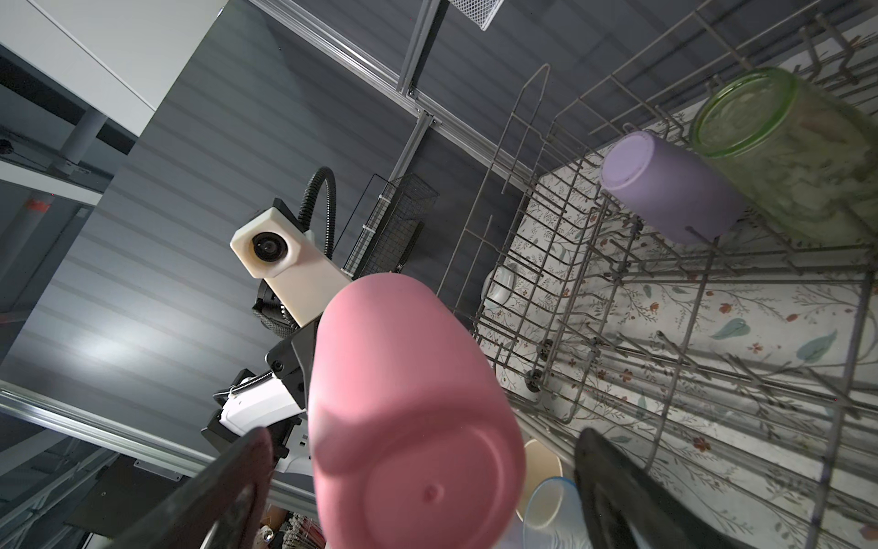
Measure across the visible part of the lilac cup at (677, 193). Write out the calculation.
Actual size ≈ 14.6 cm
Endpoints: (615, 144), (724, 231)
Apparent size = √((724 - 615)² + (231 - 144)²) = 139 px
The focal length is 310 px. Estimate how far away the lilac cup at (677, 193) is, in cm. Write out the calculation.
Distance = focal length · actual size / apparent size = 310 · 14.6 / 139 = 32.6 cm
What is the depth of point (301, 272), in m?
0.209
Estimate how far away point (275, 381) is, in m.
0.388
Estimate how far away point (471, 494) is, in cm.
8.3
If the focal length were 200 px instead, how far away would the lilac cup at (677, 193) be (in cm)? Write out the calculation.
Distance = focal length · actual size / apparent size = 200 · 14.6 / 139 = 21.0 cm
